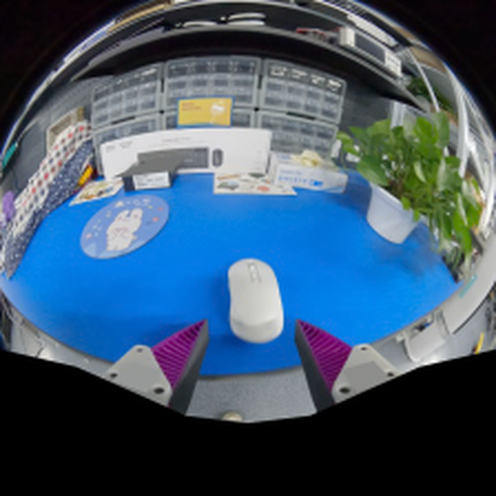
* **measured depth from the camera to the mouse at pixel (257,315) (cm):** 19.1
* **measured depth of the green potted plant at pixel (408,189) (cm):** 29.0
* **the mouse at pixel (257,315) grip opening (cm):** 5.4
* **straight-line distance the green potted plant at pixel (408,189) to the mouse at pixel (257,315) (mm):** 398
